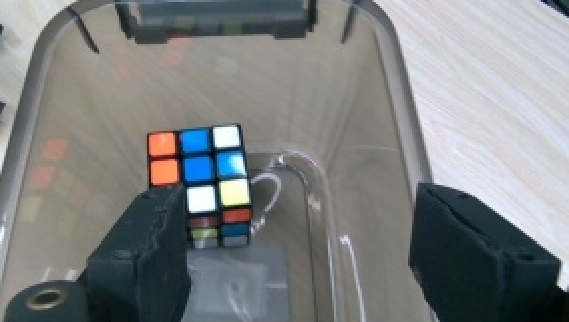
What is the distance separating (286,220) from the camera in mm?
292

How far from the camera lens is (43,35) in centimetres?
19.7

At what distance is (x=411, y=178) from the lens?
16.8cm

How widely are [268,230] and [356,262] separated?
0.060m

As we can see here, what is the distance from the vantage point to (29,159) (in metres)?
0.169

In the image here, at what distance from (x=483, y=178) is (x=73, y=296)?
306mm

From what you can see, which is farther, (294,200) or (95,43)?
(294,200)

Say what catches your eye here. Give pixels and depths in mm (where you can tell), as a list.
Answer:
- clear plastic bin (399, 95)
- multicoloured puzzle cube (200, 180): 237 mm

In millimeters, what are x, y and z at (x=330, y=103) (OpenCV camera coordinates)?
(27, -34, 264)

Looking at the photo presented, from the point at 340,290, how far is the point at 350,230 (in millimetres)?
39

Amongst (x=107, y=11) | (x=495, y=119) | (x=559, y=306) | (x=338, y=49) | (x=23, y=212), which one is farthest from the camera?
(x=495, y=119)

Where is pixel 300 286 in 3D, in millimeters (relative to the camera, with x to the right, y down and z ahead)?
(10, 80, 273)

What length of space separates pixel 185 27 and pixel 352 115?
0.100 meters

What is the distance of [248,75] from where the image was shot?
257 millimetres

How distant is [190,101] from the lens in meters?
0.272

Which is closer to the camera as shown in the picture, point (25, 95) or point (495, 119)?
point (25, 95)

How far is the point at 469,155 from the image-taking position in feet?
1.062

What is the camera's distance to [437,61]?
364 mm
